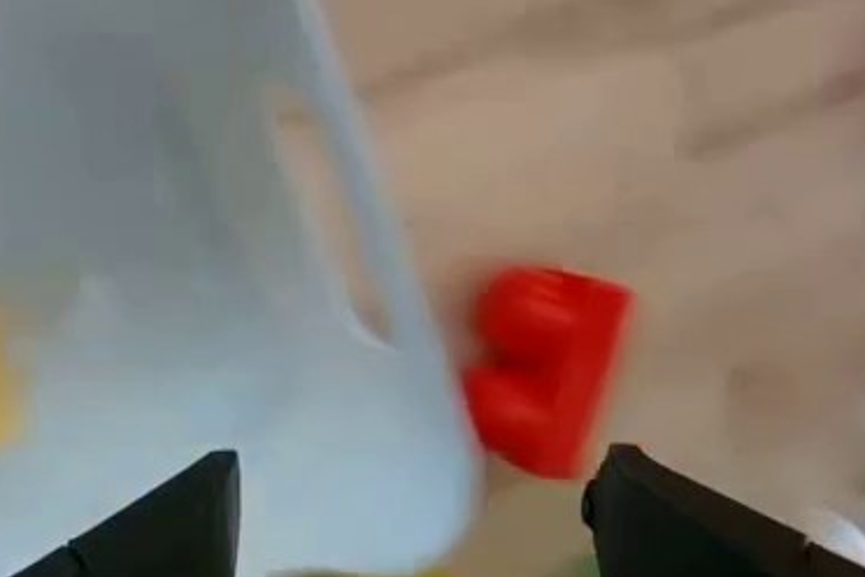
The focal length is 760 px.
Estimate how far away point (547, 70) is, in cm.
23.6
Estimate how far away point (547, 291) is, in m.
0.224
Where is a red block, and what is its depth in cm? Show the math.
Pixel: (549, 312)
Opposite edges: (508, 459), (563, 272)
Size in pixels = sqrt((563 - 508)^2 + (459 - 272)^2) = 195 px
Actual size ≈ 6.0 cm
Distance from the camera = focal length * actual size / size in pixels = 760 * 6.0 / 195 = 23.4 cm
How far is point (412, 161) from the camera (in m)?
0.224
